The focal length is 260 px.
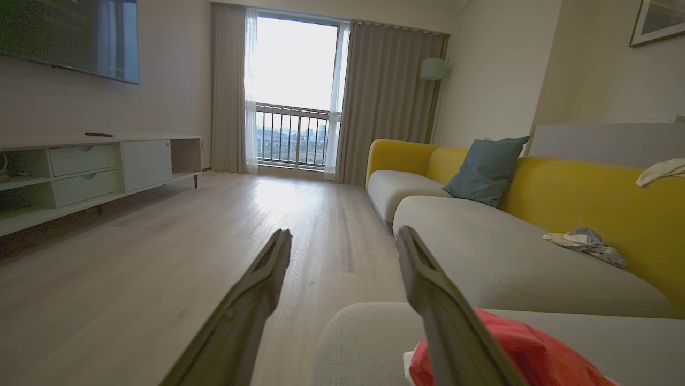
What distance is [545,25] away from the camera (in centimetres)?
176.8

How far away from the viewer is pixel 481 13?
262.9 cm

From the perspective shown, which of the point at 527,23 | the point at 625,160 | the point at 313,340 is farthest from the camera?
the point at 527,23

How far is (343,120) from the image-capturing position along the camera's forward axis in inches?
139.52

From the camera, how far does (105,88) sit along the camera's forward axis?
1.751 meters

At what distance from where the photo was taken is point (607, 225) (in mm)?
934

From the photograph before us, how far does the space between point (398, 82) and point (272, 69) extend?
5.484 feet

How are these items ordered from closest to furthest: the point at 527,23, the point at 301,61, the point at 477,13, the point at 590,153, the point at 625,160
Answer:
the point at 625,160 → the point at 590,153 → the point at 527,23 → the point at 477,13 → the point at 301,61

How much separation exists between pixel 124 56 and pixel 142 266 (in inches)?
61.16

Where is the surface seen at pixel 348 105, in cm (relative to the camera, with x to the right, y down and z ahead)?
(9.0, -116.1, 351.7)

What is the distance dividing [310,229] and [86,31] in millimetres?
1796

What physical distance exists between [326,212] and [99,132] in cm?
169.0

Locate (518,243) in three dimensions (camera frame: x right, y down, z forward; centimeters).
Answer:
(60.4, 17.2, 90.2)

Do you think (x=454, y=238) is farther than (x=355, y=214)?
No

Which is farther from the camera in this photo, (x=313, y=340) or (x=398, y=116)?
(x=398, y=116)

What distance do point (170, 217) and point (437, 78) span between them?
3.225m

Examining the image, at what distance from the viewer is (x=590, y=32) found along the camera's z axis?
5.528 feet

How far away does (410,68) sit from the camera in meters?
3.452

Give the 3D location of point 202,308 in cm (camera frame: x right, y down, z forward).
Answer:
(-50.4, 41.5, 95.0)

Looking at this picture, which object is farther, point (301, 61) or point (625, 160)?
point (301, 61)

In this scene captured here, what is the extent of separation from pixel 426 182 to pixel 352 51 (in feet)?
7.250

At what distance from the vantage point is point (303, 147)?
375.1 cm

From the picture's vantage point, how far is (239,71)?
325.6 cm
